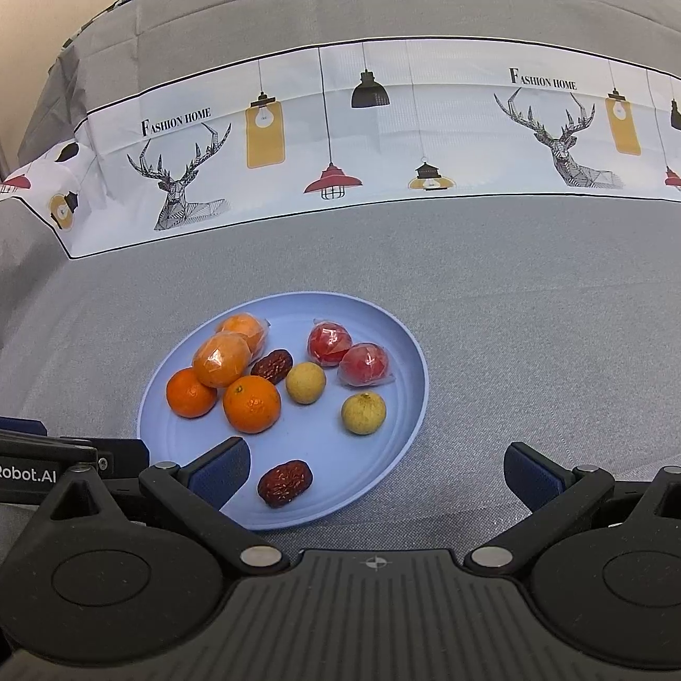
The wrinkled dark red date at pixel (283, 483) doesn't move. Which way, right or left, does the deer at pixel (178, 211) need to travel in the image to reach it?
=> right
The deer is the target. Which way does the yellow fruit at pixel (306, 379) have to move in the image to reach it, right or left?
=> left
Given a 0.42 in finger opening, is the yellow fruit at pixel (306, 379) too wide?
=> yes
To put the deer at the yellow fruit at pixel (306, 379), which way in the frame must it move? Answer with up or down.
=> down
